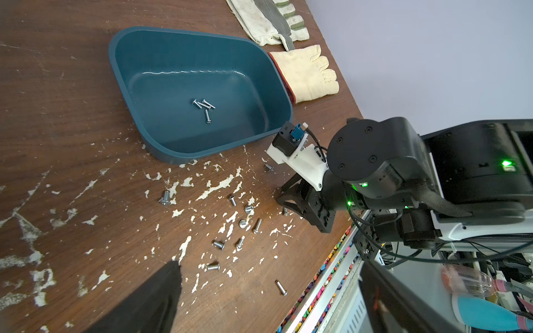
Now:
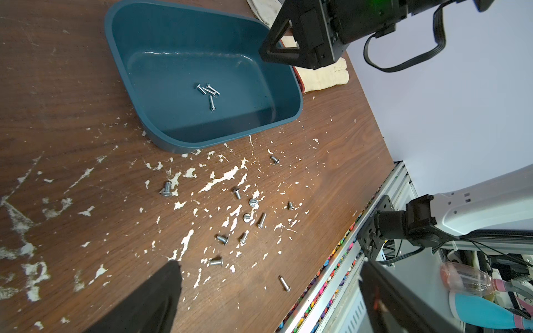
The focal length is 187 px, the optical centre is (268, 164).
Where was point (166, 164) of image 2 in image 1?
[164, 174]
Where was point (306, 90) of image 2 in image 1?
[297, 101]
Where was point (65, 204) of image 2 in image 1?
[70, 214]
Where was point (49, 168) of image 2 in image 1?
[56, 181]
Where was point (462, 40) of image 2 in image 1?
[442, 49]
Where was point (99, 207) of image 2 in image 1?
[102, 216]
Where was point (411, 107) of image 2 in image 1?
[400, 113]
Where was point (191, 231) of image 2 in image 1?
[189, 237]
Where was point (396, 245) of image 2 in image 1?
[393, 248]
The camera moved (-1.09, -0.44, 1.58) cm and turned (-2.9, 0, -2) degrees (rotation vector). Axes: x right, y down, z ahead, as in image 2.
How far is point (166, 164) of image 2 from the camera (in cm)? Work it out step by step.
Match in image 1: (164, 174)
Lens distortion: small
Corrected for the turn = (164, 174) rotated by (2.9, 0, 2) degrees = (164, 161)
Disparity in y = 161 - 164 = -3 px, too small to triangulate
Depth ≈ 23.6 cm
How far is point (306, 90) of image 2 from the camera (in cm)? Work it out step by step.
Match in image 1: (297, 101)
Lens distortion: small
Corrected for the turn = (297, 101) rotated by (2.9, 0, 2) degrees = (300, 91)
Disparity in x = 300 - 306 = -6 px, too small to triangulate
Depth ≈ 41.4 cm
